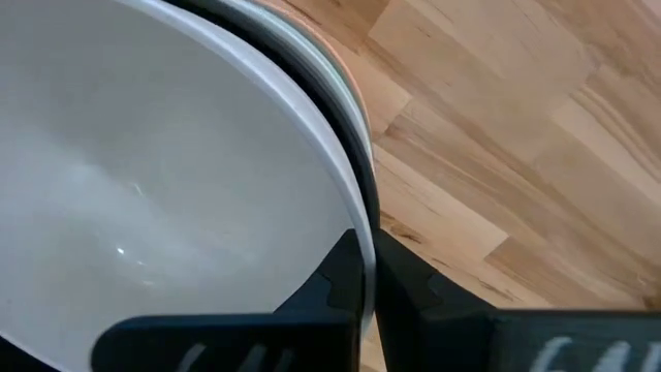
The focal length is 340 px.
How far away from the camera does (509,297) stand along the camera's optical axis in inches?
12.77

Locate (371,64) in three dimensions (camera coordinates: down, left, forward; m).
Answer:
(-0.084, -0.024, 0.232)

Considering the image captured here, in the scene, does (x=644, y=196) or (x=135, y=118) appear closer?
(x=135, y=118)

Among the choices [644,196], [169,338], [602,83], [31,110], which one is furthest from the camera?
[644,196]

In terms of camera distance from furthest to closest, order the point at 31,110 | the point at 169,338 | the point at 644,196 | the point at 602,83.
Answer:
the point at 644,196
the point at 602,83
the point at 31,110
the point at 169,338

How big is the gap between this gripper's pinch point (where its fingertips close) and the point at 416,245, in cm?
20.6

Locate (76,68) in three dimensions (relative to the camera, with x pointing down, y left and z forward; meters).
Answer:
(-0.040, 0.087, 0.112)

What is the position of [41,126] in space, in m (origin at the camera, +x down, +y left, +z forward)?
(-0.022, 0.110, 0.124)

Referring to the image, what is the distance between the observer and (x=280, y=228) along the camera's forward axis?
13.1cm

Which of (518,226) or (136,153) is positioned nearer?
(136,153)

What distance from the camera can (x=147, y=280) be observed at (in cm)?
14.6

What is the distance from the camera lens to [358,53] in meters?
0.229

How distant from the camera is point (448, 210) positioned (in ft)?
0.928

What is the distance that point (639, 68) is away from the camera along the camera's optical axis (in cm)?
22.1

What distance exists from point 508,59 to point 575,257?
0.630ft

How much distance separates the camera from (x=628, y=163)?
0.827 feet

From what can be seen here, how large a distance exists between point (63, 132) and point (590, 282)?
0.400 m

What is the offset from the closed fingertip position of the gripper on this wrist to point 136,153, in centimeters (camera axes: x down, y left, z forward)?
(-3.2, 8.9, 2.3)

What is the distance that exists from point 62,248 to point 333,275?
12.8 centimetres

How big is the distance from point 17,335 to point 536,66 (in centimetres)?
30.8

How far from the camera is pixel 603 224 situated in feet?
0.916

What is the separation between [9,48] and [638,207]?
1.274 feet

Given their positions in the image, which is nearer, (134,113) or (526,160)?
(134,113)

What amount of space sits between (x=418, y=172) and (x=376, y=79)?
80 millimetres

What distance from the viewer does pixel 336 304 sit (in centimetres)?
6.1

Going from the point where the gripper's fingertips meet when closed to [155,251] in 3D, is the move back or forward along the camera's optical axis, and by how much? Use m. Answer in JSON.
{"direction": "forward", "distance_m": 0.036}

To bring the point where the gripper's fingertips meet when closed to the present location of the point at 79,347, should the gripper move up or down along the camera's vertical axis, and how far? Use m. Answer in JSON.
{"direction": "down", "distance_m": 0.048}
